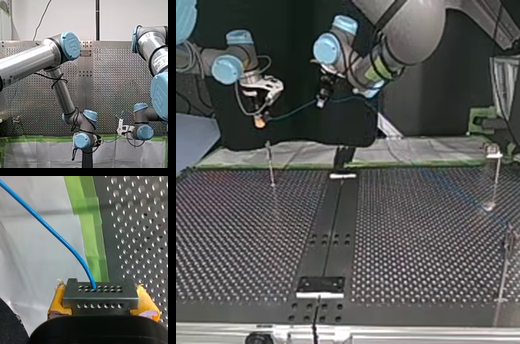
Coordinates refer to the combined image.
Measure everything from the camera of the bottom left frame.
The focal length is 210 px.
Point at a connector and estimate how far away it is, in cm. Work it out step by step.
Location: (100, 298)
Endpoints: (63, 296), (137, 296)
Apparent span = 137 - 63 = 74 px
True span ~ 3.9 cm
Depth = focal length * true span / apparent span = 210 * 3.9 / 74 = 11.1 cm
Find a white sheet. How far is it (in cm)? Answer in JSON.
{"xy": [11, 256], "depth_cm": 50.4}
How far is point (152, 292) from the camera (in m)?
0.39
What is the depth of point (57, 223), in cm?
40.0
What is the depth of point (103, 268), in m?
0.41
